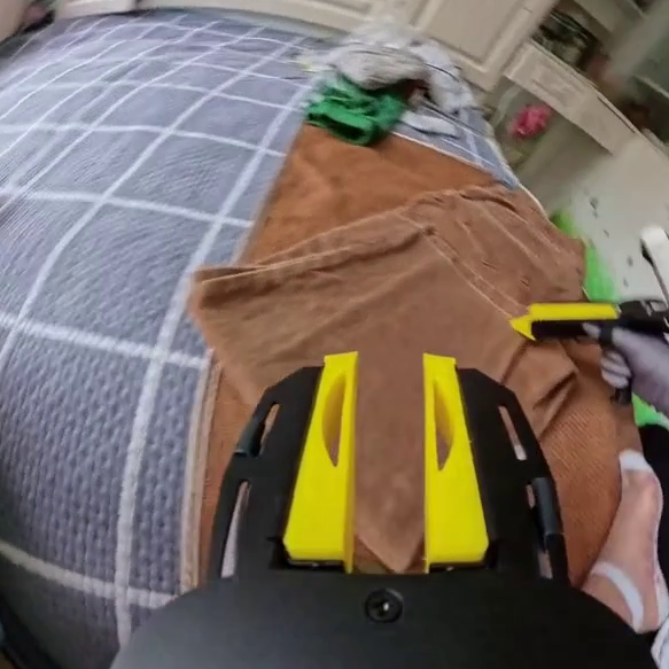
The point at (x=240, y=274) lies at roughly 43 cm from the camera.
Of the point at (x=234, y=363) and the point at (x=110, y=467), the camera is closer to the point at (x=110, y=467).
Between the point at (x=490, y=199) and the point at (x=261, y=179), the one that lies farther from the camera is the point at (x=490, y=199).
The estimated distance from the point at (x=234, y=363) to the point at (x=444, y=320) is 32 cm.
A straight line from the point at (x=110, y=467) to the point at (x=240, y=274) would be 28 cm long.
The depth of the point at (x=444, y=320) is 49 cm.
